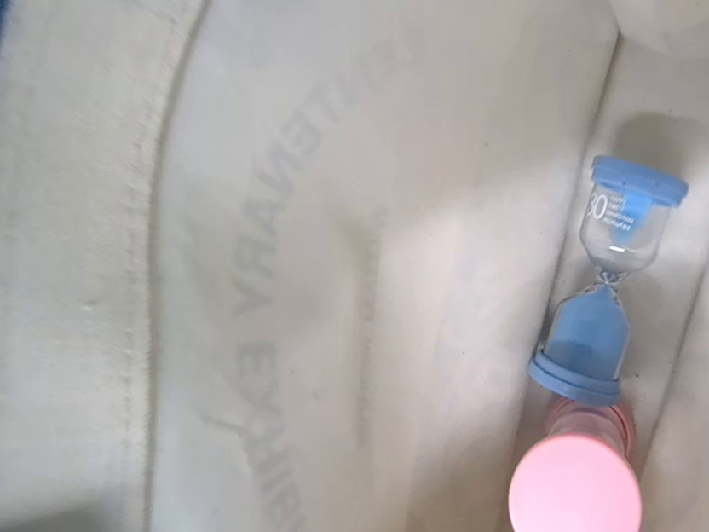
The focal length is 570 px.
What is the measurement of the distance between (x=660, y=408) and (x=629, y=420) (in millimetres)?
16

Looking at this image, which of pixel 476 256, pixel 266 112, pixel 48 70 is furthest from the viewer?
pixel 476 256

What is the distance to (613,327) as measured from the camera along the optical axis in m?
0.245

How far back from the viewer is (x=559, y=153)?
0.833 feet

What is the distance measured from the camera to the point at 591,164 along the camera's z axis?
24.4 cm

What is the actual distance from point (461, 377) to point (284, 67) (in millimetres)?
144

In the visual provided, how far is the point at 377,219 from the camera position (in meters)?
0.197

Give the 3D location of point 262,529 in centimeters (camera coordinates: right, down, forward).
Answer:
(-2.2, 6.6, 16.2)

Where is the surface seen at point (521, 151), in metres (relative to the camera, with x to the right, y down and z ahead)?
(0.072, -0.046, 0.238)

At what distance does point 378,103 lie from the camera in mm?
178

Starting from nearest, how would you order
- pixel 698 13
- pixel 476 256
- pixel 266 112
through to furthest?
pixel 266 112 < pixel 698 13 < pixel 476 256

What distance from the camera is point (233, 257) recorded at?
156mm

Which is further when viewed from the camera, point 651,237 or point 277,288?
point 651,237

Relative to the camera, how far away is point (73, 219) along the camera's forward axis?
0.442ft

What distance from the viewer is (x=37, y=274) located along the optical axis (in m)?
0.133

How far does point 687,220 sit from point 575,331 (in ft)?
0.237

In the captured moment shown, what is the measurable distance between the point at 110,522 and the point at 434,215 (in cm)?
13.5

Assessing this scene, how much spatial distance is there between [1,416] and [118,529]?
0.105 feet

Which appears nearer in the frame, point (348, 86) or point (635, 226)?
point (348, 86)

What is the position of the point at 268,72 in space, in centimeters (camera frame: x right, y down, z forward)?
(-1.8, -4.3, 14.9)

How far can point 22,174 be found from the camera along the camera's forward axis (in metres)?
0.130

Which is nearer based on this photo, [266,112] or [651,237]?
[266,112]

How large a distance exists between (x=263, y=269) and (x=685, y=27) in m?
0.181
